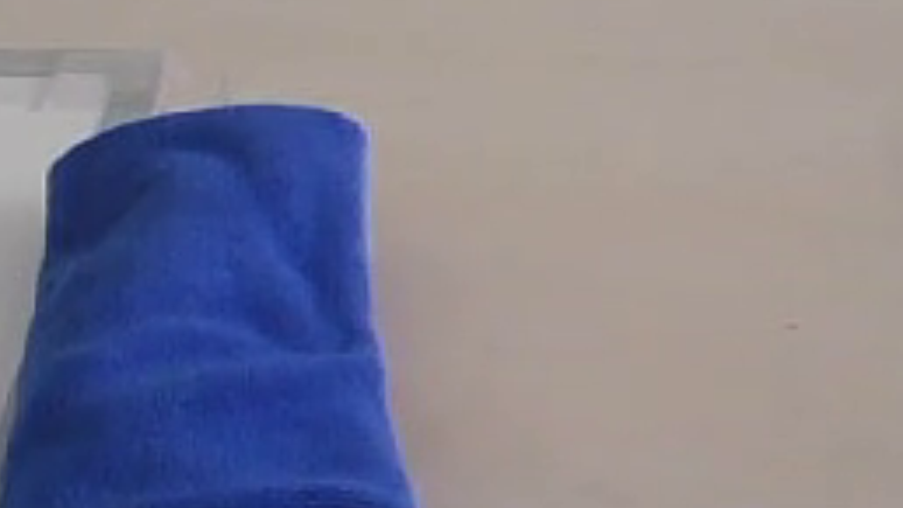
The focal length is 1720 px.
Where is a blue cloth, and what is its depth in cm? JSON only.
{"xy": [204, 502], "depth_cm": 32.8}
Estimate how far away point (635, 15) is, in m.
0.56
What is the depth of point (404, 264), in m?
0.45
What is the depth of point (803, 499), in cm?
37.9
